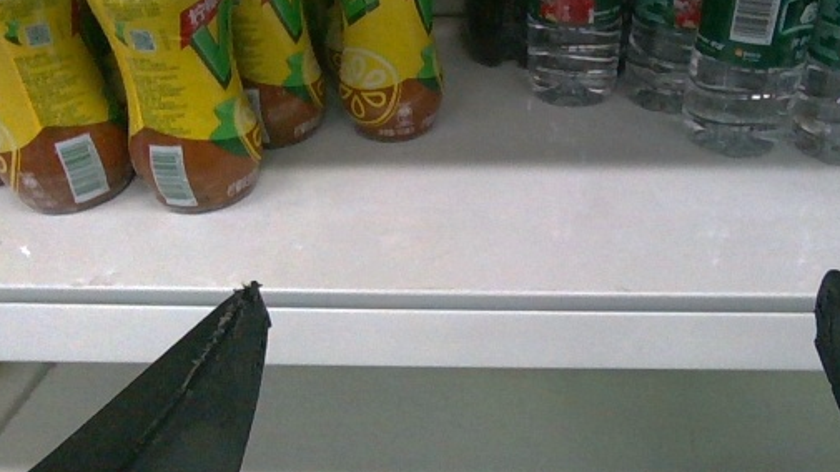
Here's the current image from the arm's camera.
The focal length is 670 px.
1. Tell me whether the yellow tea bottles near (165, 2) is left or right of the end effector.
Left
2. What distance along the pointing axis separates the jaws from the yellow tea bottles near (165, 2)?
21.7 centimeters
